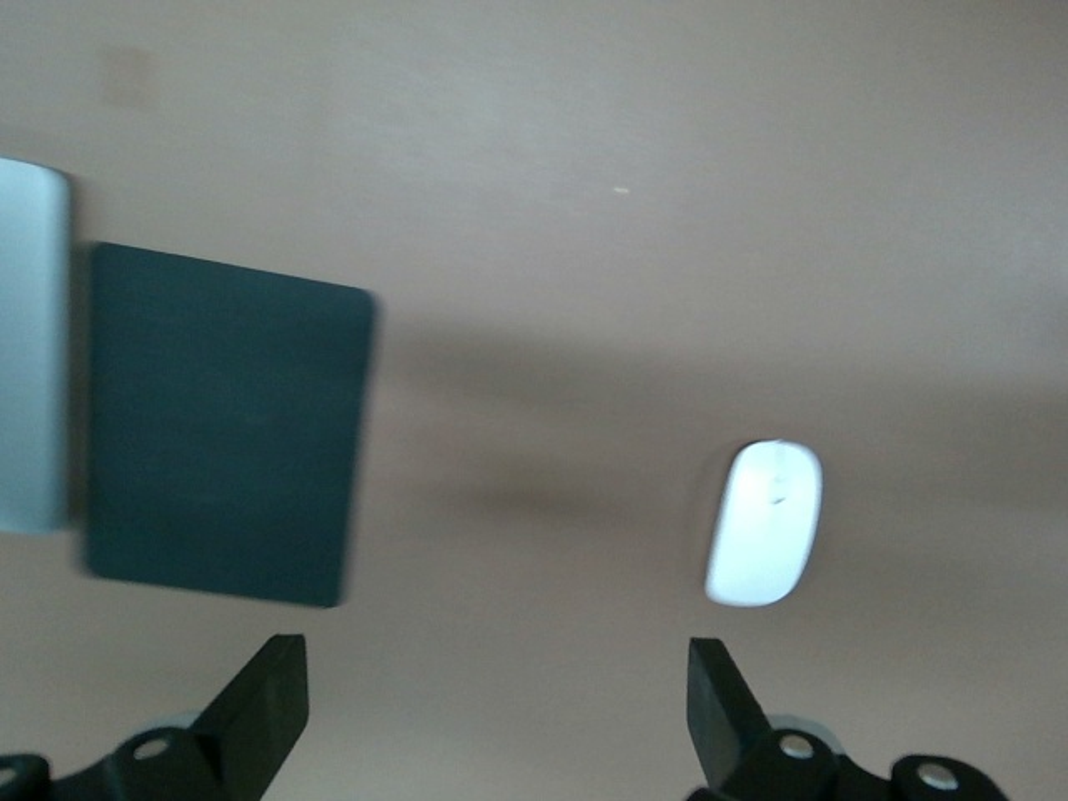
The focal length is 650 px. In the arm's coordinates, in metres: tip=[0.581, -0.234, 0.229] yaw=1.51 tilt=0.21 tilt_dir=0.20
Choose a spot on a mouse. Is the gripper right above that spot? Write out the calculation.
Mouse: pixel (773, 491)
Going straight down, the gripper lands at: (500, 399)
Error right in the image ≈ 0.165 m
Error up in the image ≈ -0.058 m
Image right, in the arm's axes = (cos(yaw), sin(yaw)) = (cos(1.51), sin(1.51)) = (0.061, 0.998)
Image up, in the arm's axes = (-sin(yaw), cos(yaw)) = (-0.998, 0.061)
Move = error right × image right + error up × image up = 0.165 × (0.061, 0.998) + (-0.058) × (-0.998, 0.061) = (0.068, 0.161) m
New position = tip + move = (0.581, -0.234) + (0.068, 0.161) = (0.649, -0.073) m
Distance to move = √(0.068² + 0.161²) = 0.175 m
Lined up (within 0.02 m)? 0.175 ≥ 0.02, so no
